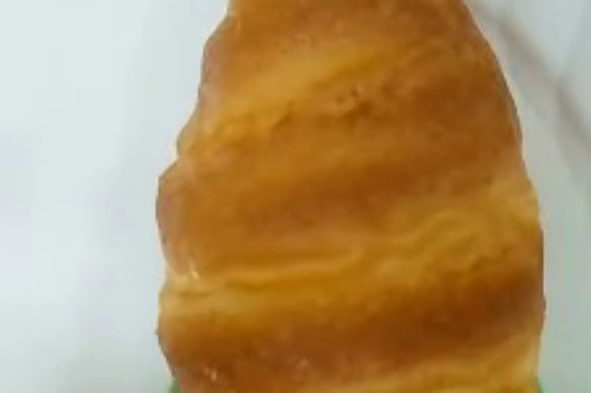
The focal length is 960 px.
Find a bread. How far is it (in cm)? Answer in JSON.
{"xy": [346, 201], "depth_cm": 11.3}
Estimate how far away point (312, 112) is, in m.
0.115
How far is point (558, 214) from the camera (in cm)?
14.2
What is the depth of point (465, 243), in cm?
11.1
